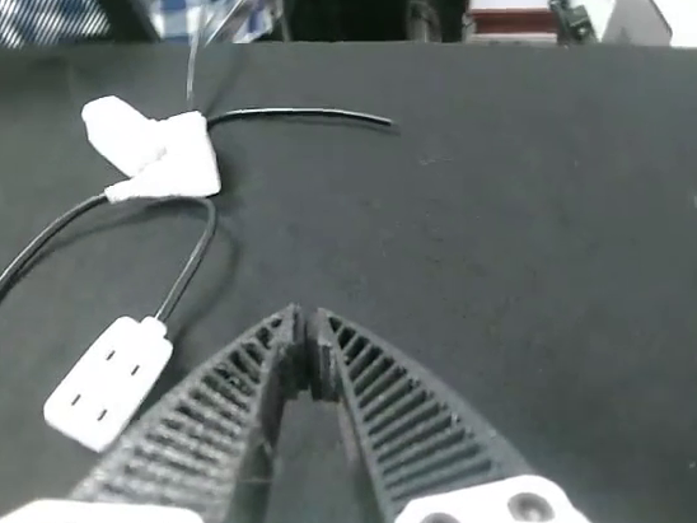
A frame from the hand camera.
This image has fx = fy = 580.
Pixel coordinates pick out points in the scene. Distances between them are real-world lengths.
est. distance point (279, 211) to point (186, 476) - 242 millimeters
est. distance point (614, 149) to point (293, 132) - 192 millimeters
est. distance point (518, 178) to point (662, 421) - 146 millimeters
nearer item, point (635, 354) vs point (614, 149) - point (635, 354)
